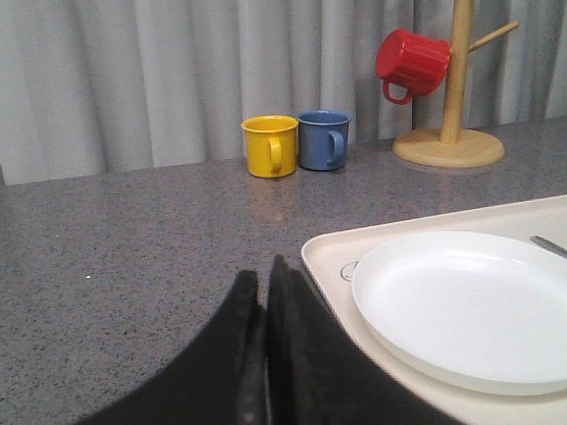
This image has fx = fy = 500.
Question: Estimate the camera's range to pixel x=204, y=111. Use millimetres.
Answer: 726 mm.

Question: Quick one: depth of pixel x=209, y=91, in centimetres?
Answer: 71.8 cm.

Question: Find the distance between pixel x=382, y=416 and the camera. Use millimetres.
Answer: 64 mm.

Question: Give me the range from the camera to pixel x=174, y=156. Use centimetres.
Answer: 72.9 cm.

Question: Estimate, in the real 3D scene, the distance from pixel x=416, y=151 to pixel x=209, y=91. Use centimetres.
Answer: 31.1 cm.

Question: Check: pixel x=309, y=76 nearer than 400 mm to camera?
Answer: No.

